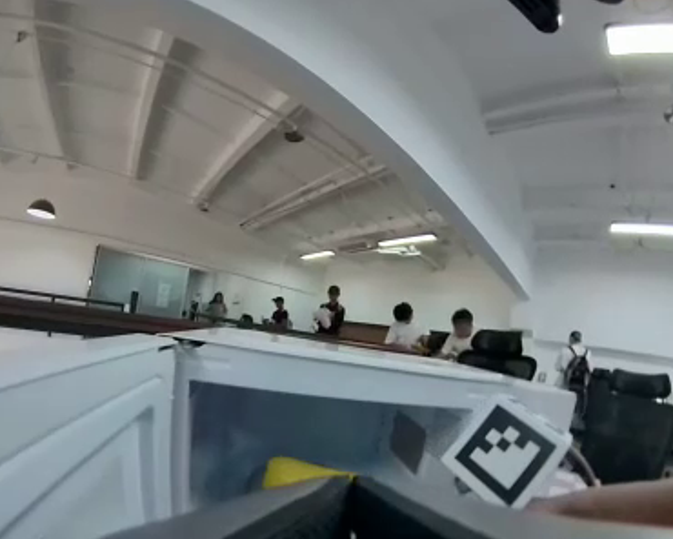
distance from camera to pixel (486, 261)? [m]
3.023 metres
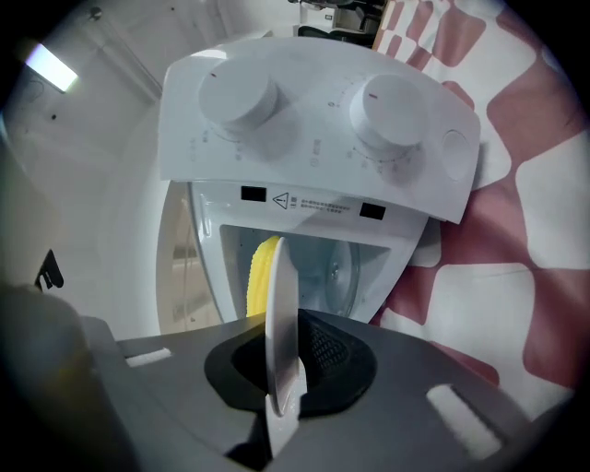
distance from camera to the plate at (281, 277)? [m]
0.096 metres
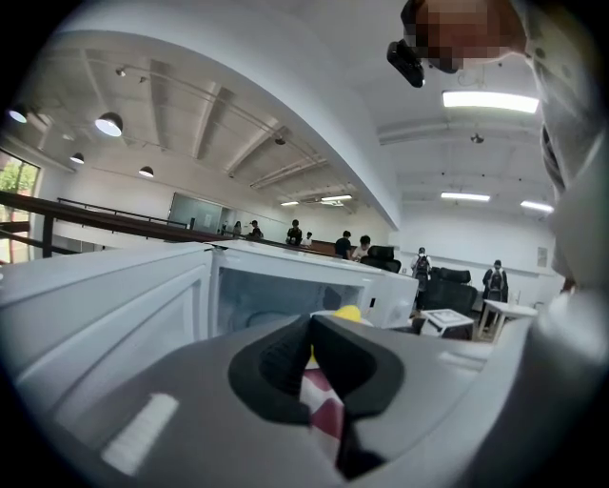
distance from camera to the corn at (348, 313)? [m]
0.243 metres
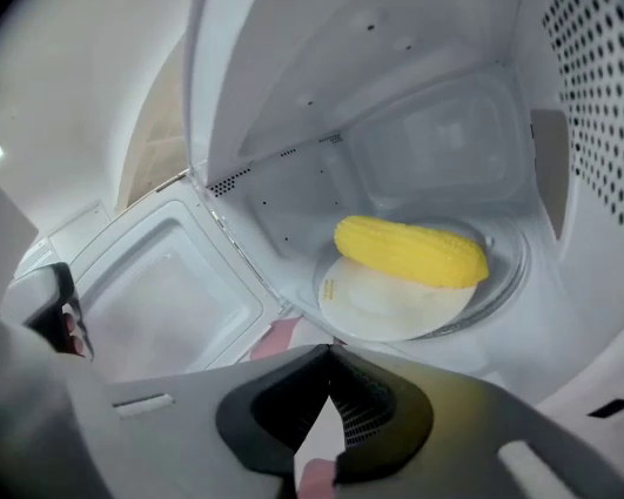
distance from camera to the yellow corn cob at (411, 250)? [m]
0.122 metres
